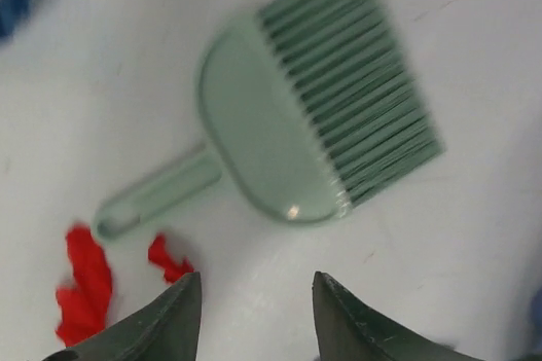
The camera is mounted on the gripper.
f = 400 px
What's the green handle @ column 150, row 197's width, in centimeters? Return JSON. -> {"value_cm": 2.0}
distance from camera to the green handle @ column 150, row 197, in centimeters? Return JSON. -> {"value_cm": 22.2}
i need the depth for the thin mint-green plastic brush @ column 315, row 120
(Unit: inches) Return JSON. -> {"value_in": 8.7}
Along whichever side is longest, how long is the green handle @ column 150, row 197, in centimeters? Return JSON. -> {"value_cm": 7.9}
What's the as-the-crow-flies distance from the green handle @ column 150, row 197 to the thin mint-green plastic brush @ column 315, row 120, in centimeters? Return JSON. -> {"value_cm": 10.0}
